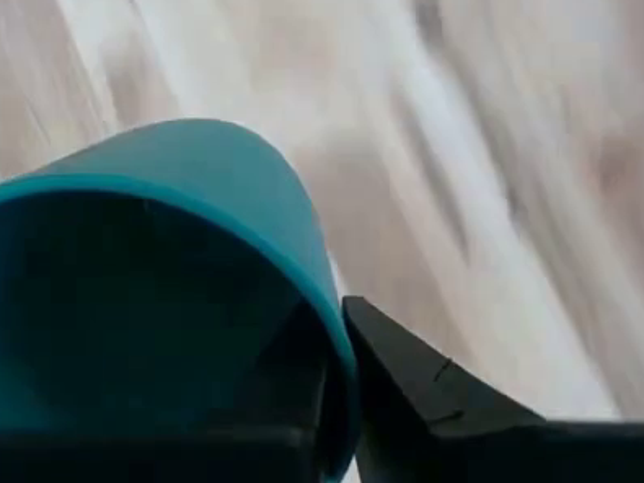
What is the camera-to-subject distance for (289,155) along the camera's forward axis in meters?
0.286

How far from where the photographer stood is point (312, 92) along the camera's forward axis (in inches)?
11.20

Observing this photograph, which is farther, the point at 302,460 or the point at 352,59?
the point at 352,59

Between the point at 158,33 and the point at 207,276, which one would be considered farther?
the point at 158,33

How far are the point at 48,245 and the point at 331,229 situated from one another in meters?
0.175

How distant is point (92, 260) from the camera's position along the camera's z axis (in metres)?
0.140

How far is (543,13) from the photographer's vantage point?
270 millimetres

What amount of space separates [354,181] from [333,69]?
6.1cm

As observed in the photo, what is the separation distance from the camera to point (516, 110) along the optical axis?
27.2 centimetres

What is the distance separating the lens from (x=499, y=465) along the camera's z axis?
46 mm

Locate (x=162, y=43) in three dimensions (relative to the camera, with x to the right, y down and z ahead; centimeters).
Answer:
(-9.1, -11.3, 29.4)

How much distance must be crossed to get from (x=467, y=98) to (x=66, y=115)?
0.227 m

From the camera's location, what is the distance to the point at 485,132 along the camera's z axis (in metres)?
0.274

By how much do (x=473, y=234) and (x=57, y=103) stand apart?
248 millimetres

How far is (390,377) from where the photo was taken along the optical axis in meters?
0.072

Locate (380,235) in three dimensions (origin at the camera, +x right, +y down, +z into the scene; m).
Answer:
(0.030, -0.003, 0.282)

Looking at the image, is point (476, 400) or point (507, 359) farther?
point (507, 359)
